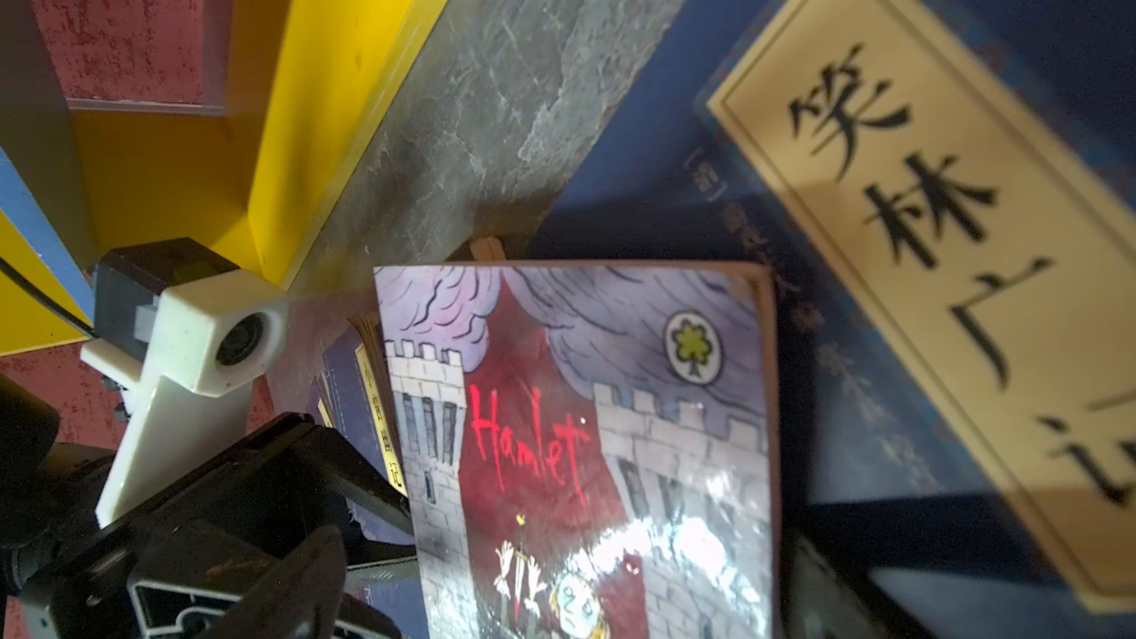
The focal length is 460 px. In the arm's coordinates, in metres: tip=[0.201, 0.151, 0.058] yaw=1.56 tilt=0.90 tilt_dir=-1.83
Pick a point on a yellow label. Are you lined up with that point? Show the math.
Yellow label: at (1051, 325)
Where the gripper would land, going straight down: (616, 511)
Offset right in the image ≈ 0.057 m
Offset up in the image ≈ 0.054 m
Image right, in the arm's axes = (cos(yaw), sin(yaw)) = (cos(1.56), sin(1.56)) = (0.011, 1.000)
Image up, in the arm's axes = (-sin(yaw), cos(yaw)) = (-1.000, 0.011)
Move = offset right × image right + offset up × image up = 0.057 × (0.011, 1.000) + 0.054 × (-1.000, 0.011) = (-0.053, 0.058) m
Target = tip + move = (0.201, 0.151) + (-0.053, 0.058) = (0.148, 0.209) m
Length of the move = √((-0.053)² + 0.058²) = 0.079 m
Lined up (within 0.02 m)? 0.079 ≥ 0.02, so no
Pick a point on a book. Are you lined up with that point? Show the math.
Book: at (584, 382)
Where the gripper would land, going straight down: (616, 511)
Offset right in the image ≈ -0.011 m
Offset up in the image ≈ 0.026 m
Image right, in the arm's axes = (cos(yaw), sin(yaw)) = (cos(1.56), sin(1.56)) = (0.011, 1.000)
Image up, in the arm's axes = (-sin(yaw), cos(yaw)) = (-1.000, 0.011)
Move = offset right × image right + offset up × image up = -0.011 × (0.011, 1.000) + 0.026 × (-1.000, 0.011) = (-0.026, -0.011) m
Target = tip + move = (0.201, 0.151) + (-0.026, -0.011) = (0.175, 0.140) m
Length of the move = √((-0.026)² + (-0.011)²) = 0.028 m
Lined up (within 0.02 m)? 0.028 ≥ 0.02, so no
